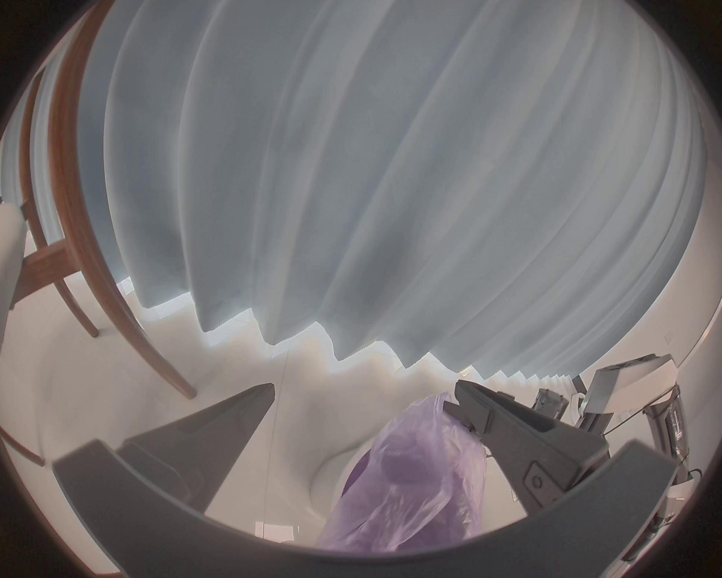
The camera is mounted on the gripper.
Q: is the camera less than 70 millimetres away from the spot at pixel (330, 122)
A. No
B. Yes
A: A
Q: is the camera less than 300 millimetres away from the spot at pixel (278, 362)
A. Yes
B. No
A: B
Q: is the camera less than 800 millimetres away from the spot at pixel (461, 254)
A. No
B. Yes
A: B
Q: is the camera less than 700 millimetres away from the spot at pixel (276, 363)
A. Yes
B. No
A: A
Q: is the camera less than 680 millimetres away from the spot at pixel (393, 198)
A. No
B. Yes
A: B
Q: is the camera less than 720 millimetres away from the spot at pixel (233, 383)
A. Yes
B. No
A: A
